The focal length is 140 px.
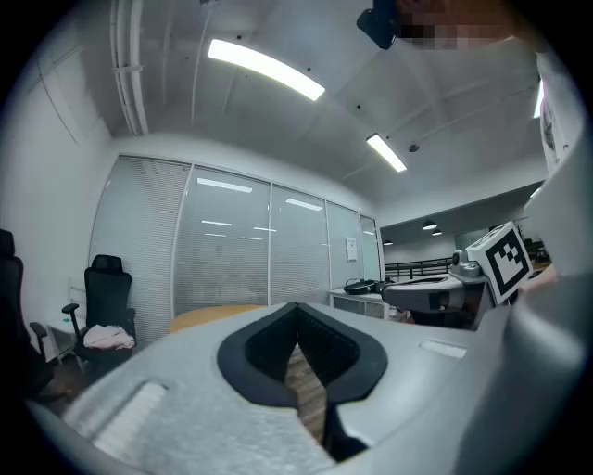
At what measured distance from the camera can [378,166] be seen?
3.135 meters

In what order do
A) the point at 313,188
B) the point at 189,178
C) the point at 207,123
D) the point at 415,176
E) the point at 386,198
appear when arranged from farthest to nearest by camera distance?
the point at 386,198, the point at 415,176, the point at 313,188, the point at 207,123, the point at 189,178

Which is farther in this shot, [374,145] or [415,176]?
[415,176]

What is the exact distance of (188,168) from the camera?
135.5 cm

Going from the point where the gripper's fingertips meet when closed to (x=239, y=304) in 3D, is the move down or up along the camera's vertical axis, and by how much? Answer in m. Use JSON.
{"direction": "down", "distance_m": 0.743}

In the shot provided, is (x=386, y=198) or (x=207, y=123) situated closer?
(x=207, y=123)

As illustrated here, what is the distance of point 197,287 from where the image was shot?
1244mm

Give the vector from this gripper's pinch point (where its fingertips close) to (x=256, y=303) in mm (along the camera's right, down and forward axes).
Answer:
(-504, 772, 1441)

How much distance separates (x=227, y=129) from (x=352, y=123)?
7.180ft

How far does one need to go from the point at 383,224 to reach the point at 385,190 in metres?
1.069

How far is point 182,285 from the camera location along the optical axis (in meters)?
1.158

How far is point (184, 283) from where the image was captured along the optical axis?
1178mm

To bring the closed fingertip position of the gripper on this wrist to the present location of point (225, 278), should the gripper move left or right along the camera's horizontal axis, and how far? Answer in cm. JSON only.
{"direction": "left", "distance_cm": 80.8}

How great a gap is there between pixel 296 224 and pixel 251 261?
2.827 ft

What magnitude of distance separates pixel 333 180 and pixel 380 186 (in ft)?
6.744

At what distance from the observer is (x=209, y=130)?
1547 mm

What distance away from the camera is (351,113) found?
1.901 m

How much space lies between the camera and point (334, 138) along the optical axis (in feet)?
8.131

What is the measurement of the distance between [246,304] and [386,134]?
3827 mm

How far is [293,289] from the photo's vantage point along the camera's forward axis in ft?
6.084

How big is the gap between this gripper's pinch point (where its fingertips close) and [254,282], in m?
1.657

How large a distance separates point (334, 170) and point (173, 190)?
3041mm

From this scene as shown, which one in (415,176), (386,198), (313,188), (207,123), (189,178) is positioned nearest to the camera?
(189,178)

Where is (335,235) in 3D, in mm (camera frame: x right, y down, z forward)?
(719, -4, 2558)

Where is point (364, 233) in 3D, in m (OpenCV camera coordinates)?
(1.644, -0.051, 3.227)

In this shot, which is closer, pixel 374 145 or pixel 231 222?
pixel 231 222

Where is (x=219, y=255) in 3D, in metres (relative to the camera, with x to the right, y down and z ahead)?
(-0.875, 0.226, 1.437)
